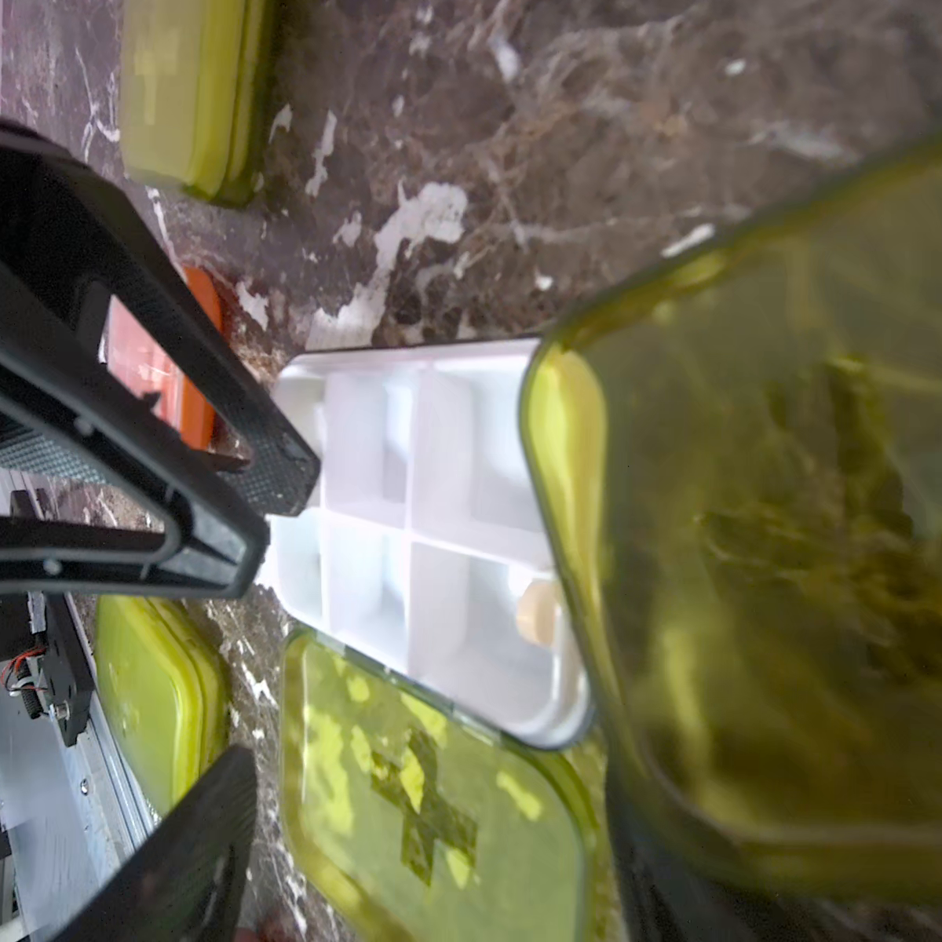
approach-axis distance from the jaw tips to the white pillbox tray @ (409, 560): 2 cm
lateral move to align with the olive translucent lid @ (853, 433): Right by 6 cm
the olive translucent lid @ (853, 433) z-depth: 7 cm
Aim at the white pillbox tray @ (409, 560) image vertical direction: Up
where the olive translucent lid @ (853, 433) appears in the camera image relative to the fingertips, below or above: Above
